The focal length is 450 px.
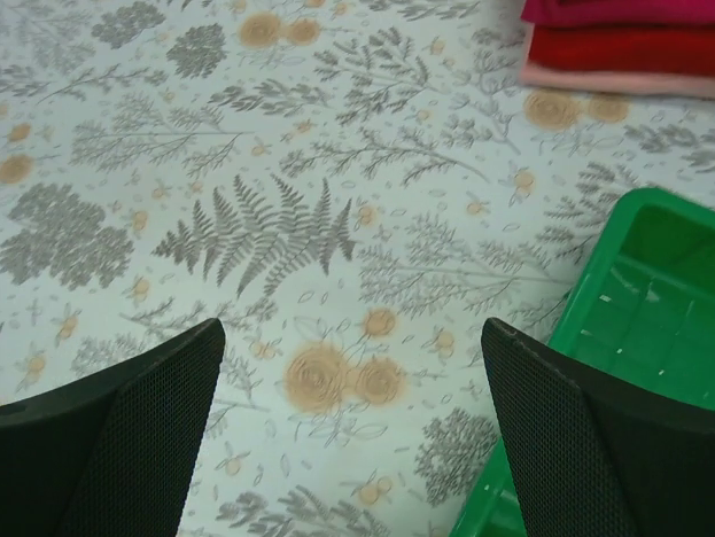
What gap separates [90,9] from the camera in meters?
0.447

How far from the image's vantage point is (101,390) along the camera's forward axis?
0.086m

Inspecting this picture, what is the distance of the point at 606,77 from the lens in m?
0.323

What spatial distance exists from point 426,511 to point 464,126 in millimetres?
269

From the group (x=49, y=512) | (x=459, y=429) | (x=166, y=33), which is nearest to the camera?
(x=49, y=512)

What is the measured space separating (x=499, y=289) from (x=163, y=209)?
0.865 ft

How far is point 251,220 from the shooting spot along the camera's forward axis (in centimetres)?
34.4

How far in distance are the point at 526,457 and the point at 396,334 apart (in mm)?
192

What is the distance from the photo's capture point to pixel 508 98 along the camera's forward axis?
1.146 feet

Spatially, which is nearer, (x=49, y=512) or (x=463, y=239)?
(x=49, y=512)

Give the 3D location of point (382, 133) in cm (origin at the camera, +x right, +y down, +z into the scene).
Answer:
(2.0, -10.6, 35.4)

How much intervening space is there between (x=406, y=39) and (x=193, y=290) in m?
0.271

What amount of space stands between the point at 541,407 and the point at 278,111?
0.335m

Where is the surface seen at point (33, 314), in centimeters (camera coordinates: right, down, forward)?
(-25.0, 3.6, 34.3)

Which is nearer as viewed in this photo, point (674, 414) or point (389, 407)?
point (674, 414)

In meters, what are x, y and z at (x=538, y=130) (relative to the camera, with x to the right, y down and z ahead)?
(0.136, -0.103, 0.336)

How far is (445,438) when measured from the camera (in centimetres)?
27.6

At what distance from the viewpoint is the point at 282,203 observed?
345mm

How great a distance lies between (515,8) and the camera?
376 mm

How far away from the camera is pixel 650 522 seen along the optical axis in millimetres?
66

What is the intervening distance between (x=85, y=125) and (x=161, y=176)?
0.330 feet

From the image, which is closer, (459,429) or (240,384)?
(459,429)

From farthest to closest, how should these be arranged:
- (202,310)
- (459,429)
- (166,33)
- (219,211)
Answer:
(166,33) > (219,211) > (202,310) > (459,429)
